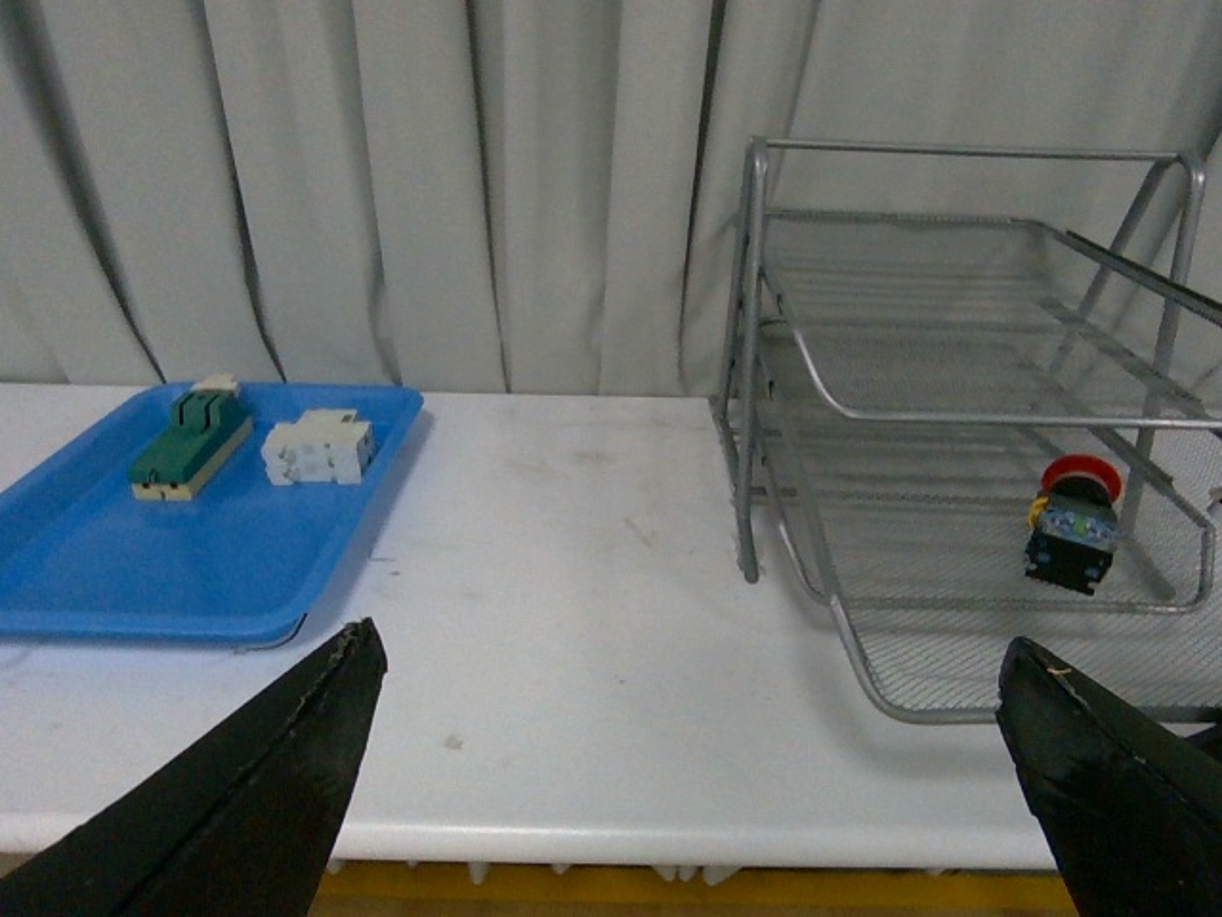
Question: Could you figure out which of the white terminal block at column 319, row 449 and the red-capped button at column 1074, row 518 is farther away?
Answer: white terminal block

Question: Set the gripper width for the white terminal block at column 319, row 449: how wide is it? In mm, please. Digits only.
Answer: 88

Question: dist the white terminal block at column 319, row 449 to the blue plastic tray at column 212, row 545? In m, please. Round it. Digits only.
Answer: 0.11

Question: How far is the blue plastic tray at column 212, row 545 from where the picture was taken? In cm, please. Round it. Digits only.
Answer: 54

